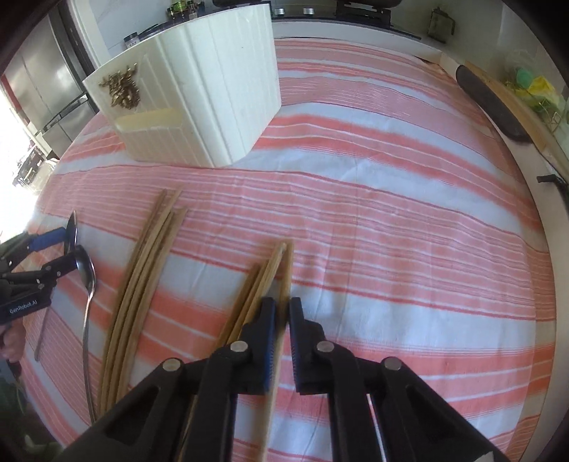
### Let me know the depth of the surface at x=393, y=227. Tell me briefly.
From where the picture was taken, the surface at x=393, y=227 is about 13.6 cm away.

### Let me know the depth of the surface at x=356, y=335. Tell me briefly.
From where the picture was taken, the surface at x=356, y=335 is about 11.2 cm away.

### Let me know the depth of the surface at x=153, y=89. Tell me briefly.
From where the picture was taken, the surface at x=153, y=89 is about 10.0 cm away.

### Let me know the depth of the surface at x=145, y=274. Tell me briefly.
From where the picture was taken, the surface at x=145, y=274 is about 13.8 cm away.

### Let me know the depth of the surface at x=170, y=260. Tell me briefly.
From where the picture was taken, the surface at x=170, y=260 is about 14.3 cm away.

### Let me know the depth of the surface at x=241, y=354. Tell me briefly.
From where the picture was taken, the surface at x=241, y=354 is about 7.4 cm away.

